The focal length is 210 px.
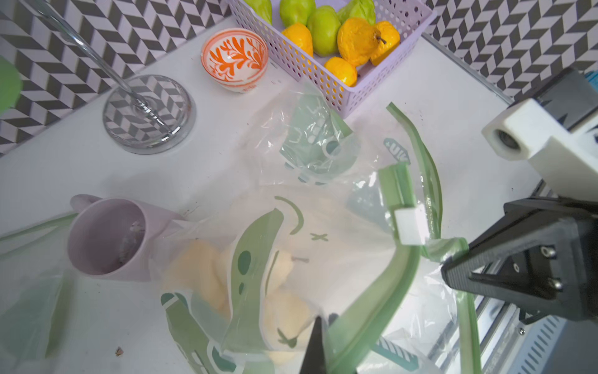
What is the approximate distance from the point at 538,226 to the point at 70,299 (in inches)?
21.37

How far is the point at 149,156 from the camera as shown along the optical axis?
371 millimetres

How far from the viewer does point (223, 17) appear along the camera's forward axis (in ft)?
1.545

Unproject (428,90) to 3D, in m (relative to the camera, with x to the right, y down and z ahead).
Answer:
(0.240, -0.219, 0.446)

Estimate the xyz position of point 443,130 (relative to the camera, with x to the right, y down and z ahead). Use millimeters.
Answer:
(256, -132, 421)

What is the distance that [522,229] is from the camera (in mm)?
143

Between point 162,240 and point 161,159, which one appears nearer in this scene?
point 162,240

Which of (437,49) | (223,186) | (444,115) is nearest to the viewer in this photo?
(223,186)

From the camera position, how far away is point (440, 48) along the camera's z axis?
494 millimetres

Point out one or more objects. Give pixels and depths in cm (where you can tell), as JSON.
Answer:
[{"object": "white slider", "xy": [409, 227]}, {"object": "zip-top bag", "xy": [339, 227]}, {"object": "lilac mug", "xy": [106, 240], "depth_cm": 28.6}]

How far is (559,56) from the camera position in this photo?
40.5cm

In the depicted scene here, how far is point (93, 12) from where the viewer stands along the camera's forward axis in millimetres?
338

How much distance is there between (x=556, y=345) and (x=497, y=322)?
0.089 metres

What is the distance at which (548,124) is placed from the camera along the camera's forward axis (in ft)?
0.426

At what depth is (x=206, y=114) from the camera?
1.308 ft

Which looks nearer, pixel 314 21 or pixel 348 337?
pixel 348 337

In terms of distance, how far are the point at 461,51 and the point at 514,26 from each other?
0.090 m

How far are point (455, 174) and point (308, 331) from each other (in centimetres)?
38.1
